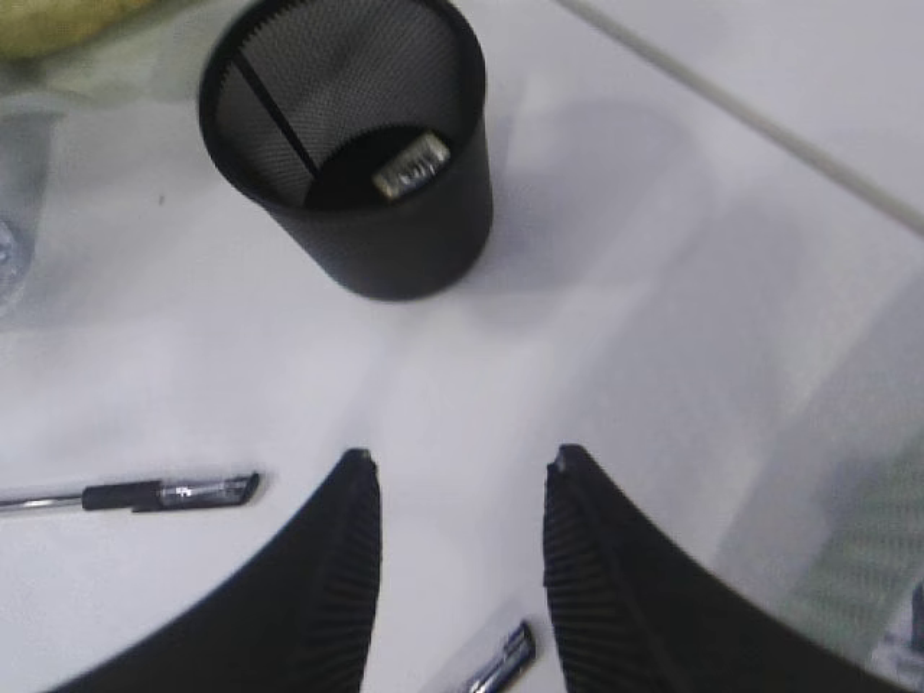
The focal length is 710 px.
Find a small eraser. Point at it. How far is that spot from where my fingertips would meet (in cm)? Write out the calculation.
Where the fingertips would meet: pixel (458, 467), depth ~ 12.1 cm
Small eraser: pixel (407, 169), depth ~ 29.5 cm
Forward = object depth - fingertip depth = 29.5 - 12.1 = 17.4 cm
Right of the fingertips ~ -2.3 cm
Down from the fingertips ~ -8.8 cm
Total distance = sqrt(forward**2 + right**2 + down**2) = sqrt(17.4**2 + (-2.3)**2 + (-8.8)**2) = 19.6 cm
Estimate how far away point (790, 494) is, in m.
0.263
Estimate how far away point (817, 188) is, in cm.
29.0
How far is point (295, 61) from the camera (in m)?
0.241
